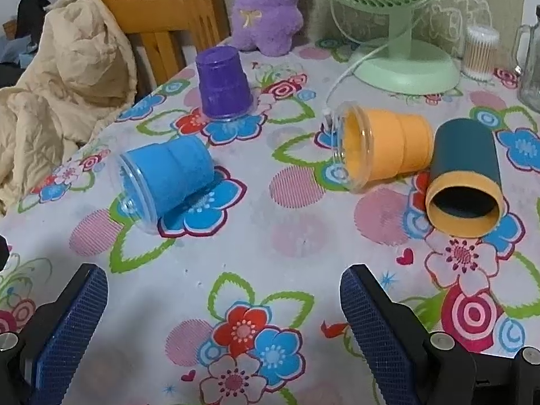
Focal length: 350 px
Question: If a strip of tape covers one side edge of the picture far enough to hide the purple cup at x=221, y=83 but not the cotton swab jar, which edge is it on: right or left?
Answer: Left.

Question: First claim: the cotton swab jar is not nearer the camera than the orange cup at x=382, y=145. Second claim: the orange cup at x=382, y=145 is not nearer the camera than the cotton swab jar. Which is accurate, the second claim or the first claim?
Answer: The first claim.

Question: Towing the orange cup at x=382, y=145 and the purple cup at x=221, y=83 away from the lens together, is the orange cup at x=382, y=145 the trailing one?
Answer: Yes.

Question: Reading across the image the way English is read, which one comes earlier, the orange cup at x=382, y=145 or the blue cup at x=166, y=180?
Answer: The blue cup.

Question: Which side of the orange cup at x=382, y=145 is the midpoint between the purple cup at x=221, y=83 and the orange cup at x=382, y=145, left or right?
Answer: Left.

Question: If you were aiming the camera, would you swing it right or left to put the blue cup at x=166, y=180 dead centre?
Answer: Left.

